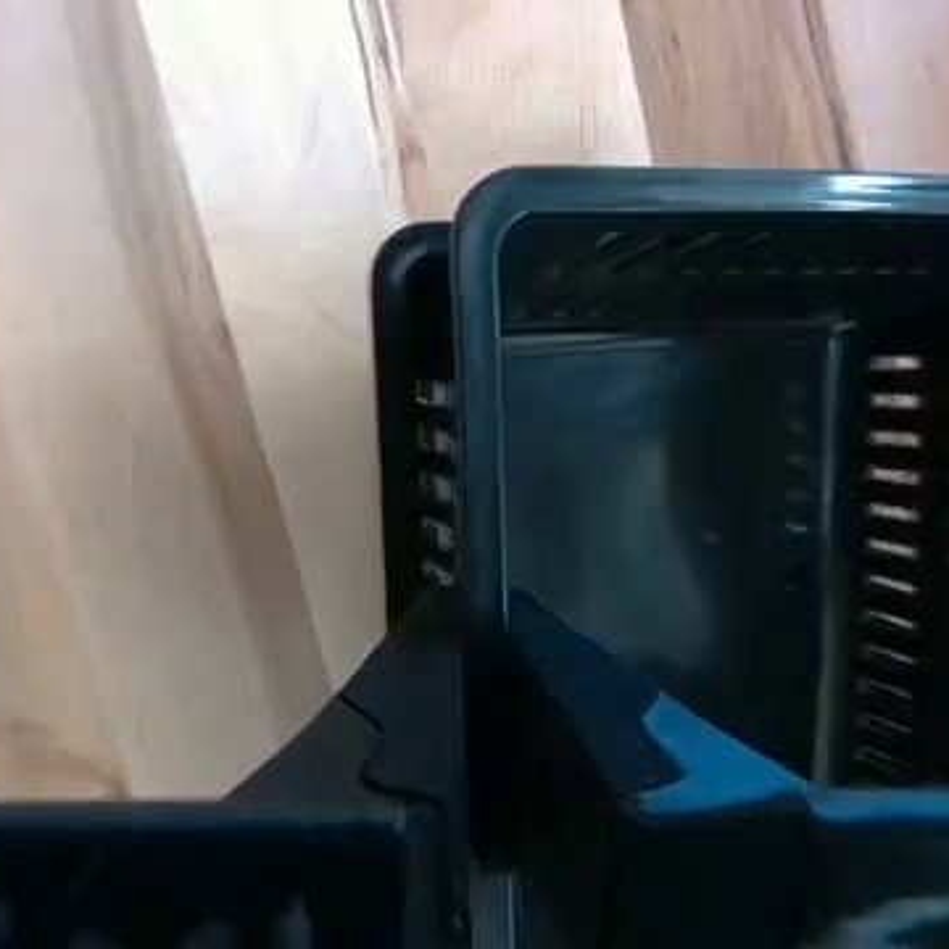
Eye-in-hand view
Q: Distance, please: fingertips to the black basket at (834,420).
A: about 93 millimetres
